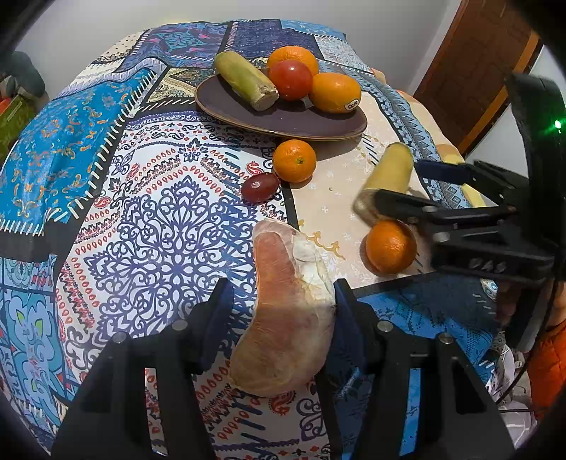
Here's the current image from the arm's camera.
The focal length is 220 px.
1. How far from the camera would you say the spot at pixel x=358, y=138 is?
Looks like 215 millimeters.
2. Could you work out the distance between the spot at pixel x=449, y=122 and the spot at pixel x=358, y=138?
Looks like 1928 millimeters.
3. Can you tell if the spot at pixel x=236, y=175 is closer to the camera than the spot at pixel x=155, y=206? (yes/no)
no
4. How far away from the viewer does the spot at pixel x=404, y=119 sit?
Roughly 272 millimeters.
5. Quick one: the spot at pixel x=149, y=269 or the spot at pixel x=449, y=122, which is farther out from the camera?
The more distant is the spot at pixel x=449, y=122.
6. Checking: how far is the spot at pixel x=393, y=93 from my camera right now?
I'd say 307 millimeters.
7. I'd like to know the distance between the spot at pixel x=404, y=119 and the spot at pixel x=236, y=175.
They're about 283 millimeters apart.
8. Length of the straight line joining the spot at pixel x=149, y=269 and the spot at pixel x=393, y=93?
Estimated: 439 millimeters.
